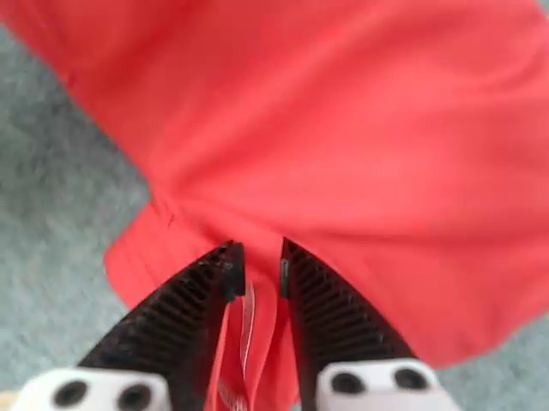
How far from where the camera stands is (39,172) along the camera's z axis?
146mm

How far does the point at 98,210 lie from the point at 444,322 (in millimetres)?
150

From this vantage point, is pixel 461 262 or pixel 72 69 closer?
pixel 72 69

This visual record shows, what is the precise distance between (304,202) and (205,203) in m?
0.04

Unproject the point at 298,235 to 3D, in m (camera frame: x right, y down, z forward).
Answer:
(0.012, 0.014, 0.158)

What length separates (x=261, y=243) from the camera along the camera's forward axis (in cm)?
15.6

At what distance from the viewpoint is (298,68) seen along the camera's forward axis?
0.459ft

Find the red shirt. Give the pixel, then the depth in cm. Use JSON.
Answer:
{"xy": [343, 128], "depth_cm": 15.0}

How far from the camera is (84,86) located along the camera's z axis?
13.8 centimetres

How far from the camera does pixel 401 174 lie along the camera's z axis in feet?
0.51

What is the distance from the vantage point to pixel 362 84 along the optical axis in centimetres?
14.5

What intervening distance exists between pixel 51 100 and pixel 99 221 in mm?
47

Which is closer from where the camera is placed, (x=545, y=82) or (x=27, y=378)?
(x=545, y=82)

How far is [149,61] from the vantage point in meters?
0.14

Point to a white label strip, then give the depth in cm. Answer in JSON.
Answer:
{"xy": [247, 321], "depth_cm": 16.2}

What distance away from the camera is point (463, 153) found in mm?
153

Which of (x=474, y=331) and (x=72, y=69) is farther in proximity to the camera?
(x=474, y=331)

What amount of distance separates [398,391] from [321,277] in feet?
0.14

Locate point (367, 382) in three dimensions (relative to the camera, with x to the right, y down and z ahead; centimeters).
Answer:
(1.9, 3.5, 7.5)
